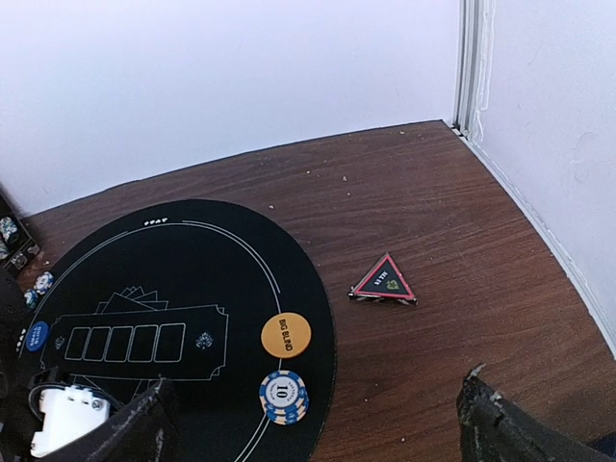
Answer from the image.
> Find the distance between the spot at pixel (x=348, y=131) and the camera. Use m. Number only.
0.564
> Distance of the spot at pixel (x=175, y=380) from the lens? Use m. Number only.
0.280
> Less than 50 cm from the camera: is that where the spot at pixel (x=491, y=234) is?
yes
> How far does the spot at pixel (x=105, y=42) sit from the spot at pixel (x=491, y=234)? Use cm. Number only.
62.0
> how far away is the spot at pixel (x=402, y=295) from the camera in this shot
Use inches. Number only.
12.1
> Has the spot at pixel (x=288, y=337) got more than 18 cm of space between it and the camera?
yes
